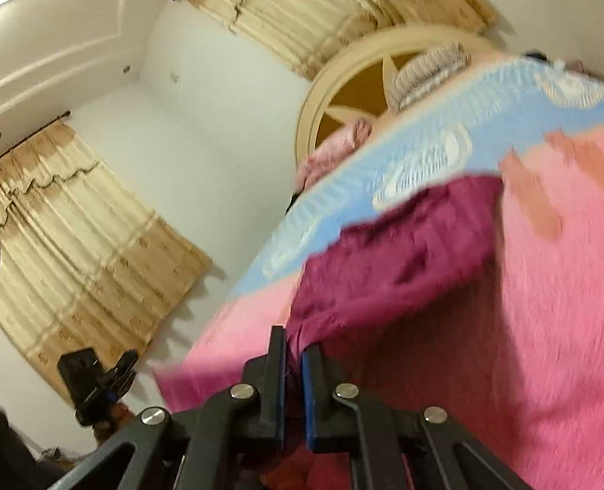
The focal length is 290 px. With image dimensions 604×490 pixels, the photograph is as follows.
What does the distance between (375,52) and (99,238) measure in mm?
2230

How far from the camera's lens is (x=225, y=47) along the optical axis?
6.354ft

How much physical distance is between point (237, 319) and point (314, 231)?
0.403 meters

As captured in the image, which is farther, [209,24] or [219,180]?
[219,180]

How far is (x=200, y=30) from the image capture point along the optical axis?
73.46 inches

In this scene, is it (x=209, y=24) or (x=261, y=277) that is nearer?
(x=261, y=277)

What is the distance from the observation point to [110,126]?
6.696 feet

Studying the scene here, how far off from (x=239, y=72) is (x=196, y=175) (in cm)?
99.1

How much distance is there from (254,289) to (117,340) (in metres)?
1.176

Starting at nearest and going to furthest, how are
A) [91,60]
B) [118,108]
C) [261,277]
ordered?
[261,277], [91,60], [118,108]

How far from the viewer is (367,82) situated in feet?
5.604

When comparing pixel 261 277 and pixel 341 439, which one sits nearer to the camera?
pixel 341 439

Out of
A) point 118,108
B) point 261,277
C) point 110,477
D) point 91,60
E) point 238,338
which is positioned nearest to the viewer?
point 110,477

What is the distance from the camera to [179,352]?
1.768 metres

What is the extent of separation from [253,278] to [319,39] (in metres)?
1.692

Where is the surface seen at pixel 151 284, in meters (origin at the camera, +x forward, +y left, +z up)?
(1.789, 1.027, -0.262)

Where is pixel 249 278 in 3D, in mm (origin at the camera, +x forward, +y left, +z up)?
(1214, 221, -142)

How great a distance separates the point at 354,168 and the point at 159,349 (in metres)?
1.638

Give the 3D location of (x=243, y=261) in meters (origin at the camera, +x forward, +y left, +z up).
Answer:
(2.390, 0.486, -0.137)

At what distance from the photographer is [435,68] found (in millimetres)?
1265

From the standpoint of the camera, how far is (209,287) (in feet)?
6.920

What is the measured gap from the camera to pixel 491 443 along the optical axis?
0.514ft

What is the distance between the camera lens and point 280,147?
2386 mm
